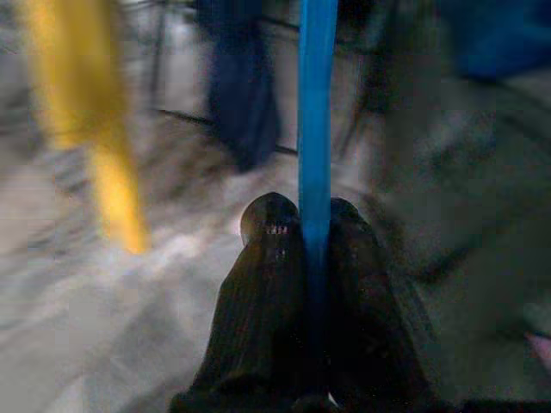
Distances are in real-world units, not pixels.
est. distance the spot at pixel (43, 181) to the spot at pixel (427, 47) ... 95.6 cm
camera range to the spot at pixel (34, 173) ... 84.4 cm
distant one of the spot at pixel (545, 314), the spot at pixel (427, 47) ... the spot at pixel (427, 47)
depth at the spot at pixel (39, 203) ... 80.7 cm
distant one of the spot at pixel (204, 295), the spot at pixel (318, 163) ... the spot at pixel (204, 295)
